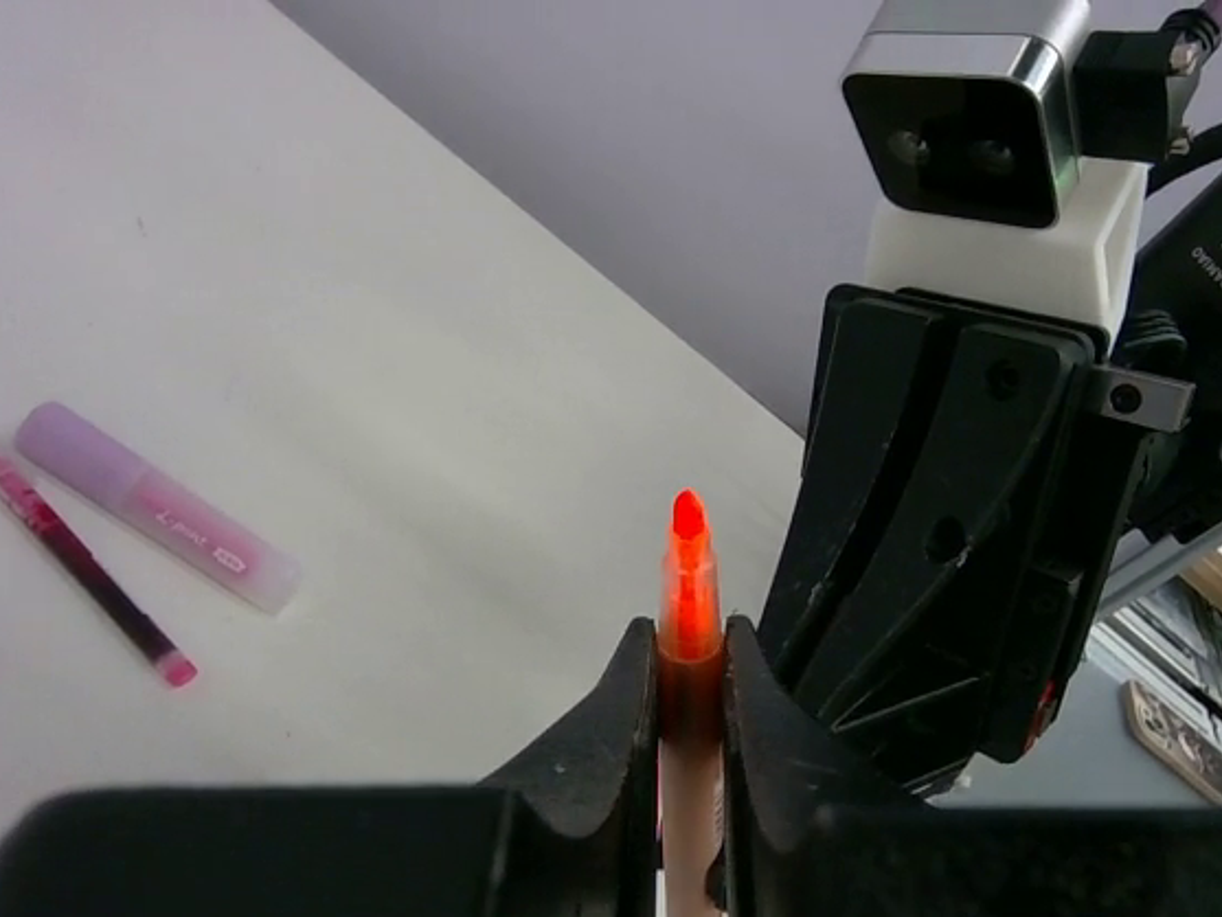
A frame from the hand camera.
Prompt: Which direction, as seen by the camera, would carry the orange pen located at <689, 630> toward the purple cap located at <69, 448> rather than away from it: left or right?
Response: left

Prompt: If a cloth is pulled across the picture starting from the right edge, which gets covered first: the orange pen located at <689, 630> or the pink-red pen located at <7, 477>?
Response: the orange pen

Prompt: A robot must reject the incorrect claim about distance to the camera. Which does it reject: the purple cap located at <69, 448> is nearer or the orange pen located at <689, 630> is nearer?
Response: the purple cap is nearer

Prompt: To tow the purple cap located at <69, 448> closer to the centre of the photo, which side of it should the rope be tied to, left or right?
Response: right

Prompt: Is `depth(the orange pen located at <689, 630>) - depth(the purple cap located at <69, 448>)` negative or positive?
Response: negative

Prompt: To centre the pink-red pen located at <7, 477> by trimming the frame, which side should I trim, right or left?
Response: right

